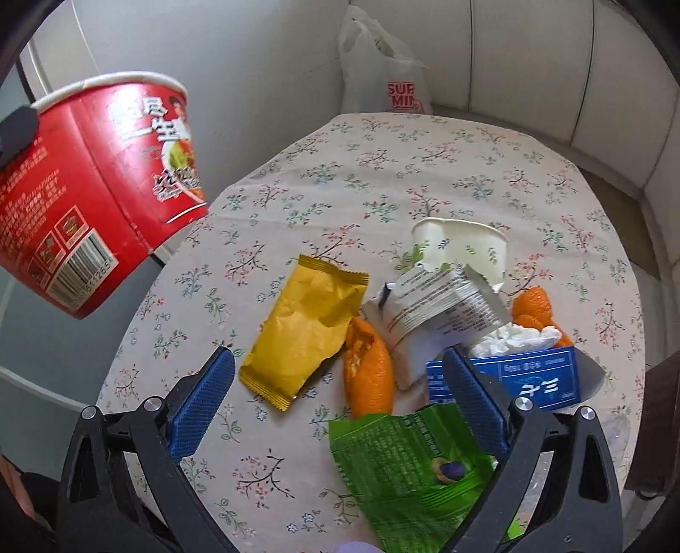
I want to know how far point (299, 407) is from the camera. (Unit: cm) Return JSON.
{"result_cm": 19.1}
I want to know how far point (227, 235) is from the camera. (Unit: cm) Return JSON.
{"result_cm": 30.6}
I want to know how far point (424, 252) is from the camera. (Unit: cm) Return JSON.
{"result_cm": 20.5}
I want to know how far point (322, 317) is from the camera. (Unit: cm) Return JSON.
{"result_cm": 22.2}
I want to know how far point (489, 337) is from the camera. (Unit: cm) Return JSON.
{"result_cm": 15.8}
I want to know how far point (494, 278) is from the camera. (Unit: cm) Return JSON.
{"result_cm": 18.4}
